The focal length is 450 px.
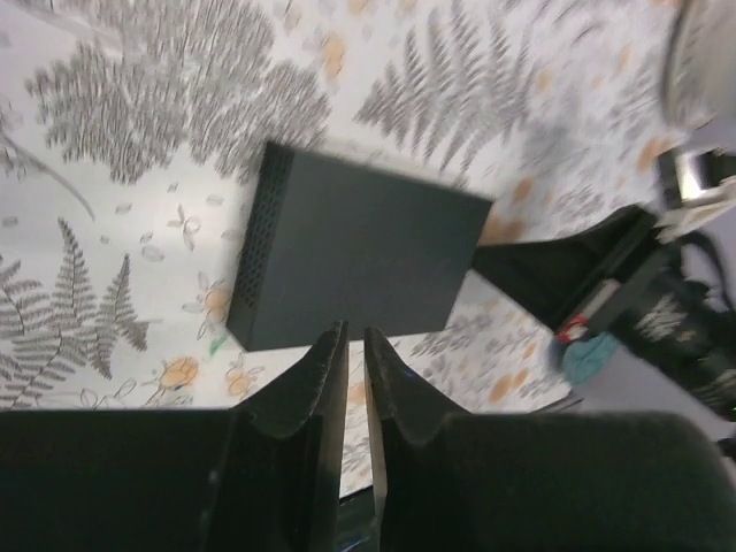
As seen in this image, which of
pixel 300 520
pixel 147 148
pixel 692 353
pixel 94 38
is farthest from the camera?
pixel 692 353

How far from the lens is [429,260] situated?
279mm

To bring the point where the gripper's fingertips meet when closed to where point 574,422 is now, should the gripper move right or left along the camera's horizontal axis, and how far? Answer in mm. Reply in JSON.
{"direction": "right", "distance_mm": 17}

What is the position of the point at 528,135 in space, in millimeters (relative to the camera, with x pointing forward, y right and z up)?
(334, 126, 108)

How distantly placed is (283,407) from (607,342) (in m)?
0.664

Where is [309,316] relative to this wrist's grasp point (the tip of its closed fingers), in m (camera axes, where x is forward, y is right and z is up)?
(0.086, -0.024, -0.001)

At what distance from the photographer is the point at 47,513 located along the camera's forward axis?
0.029 meters

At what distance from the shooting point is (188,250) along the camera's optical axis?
20.5 cm

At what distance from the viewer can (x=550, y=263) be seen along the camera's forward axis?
1.006ft

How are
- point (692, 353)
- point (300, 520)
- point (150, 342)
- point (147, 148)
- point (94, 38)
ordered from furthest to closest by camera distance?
point (692, 353)
point (150, 342)
point (147, 148)
point (94, 38)
point (300, 520)

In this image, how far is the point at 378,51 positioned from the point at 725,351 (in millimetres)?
273

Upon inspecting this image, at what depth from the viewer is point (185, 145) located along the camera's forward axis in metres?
0.185

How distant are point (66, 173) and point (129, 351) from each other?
8.4cm

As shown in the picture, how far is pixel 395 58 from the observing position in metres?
0.232

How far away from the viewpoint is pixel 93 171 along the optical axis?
0.168 meters

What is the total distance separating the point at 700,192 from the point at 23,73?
353 mm

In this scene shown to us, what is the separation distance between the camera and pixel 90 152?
0.165 metres

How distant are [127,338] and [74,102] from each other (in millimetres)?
101

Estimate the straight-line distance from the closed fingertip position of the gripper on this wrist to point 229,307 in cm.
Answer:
10.5

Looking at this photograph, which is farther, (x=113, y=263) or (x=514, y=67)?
(x=514, y=67)

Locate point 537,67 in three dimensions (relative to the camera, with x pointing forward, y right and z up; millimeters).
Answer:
(308, 123, 147)

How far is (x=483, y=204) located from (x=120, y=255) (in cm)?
21.2

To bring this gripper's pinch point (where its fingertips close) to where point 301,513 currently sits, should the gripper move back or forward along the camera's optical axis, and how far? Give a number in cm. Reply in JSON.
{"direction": "back", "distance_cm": 8.7}

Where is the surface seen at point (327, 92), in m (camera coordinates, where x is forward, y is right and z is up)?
(0.216, -0.015, 0.090)

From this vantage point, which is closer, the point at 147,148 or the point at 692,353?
the point at 147,148

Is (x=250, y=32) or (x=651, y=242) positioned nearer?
(x=250, y=32)

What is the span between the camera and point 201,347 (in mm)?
231
